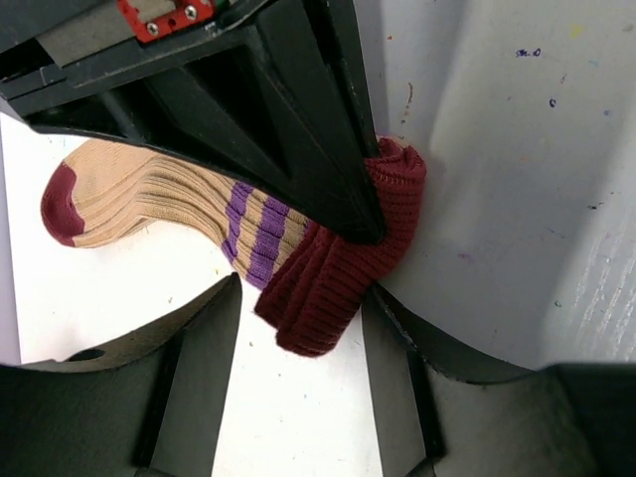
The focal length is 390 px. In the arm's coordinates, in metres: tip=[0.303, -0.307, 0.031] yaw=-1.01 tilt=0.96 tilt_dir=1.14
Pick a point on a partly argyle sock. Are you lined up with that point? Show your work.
Partly argyle sock: at (310, 300)
Spot straight below the gripper: (301, 287)
Error right in the image ~ 0.012 m
Error up in the image ~ -0.002 m
Image right, in the arm's axes = (cos(yaw), sin(yaw)) = (cos(-1.01), sin(-1.01)) = (0.532, -0.847)
Image up, in the arm's axes = (-sin(yaw), cos(yaw)) = (0.847, 0.532)
Move = error right * image right + error up * image up = 0.012 * (0.532, -0.847) + (-0.002) * (0.847, 0.532) = (0.005, -0.011) m
New position = tip + move = (0.303, -0.307) + (0.005, -0.011) = (0.308, -0.318) m
Length of the move = sqrt(0.005**2 + (-0.011)**2) = 0.012 m
Lined up (within 0.02 m)? 0.012 < 0.02, so yes
